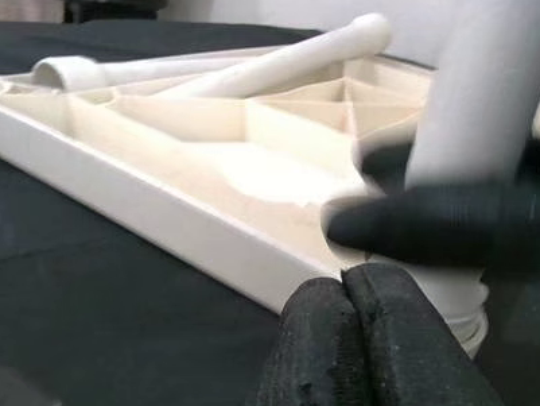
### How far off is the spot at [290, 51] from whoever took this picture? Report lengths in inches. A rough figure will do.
21 inches

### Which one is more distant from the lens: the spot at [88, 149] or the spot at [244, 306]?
The spot at [88, 149]

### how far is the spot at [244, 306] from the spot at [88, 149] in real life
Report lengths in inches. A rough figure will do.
5 inches

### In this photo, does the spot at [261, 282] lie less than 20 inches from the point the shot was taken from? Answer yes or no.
Yes

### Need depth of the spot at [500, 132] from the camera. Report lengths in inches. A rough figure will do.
7 inches

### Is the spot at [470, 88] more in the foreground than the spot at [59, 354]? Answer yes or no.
Yes

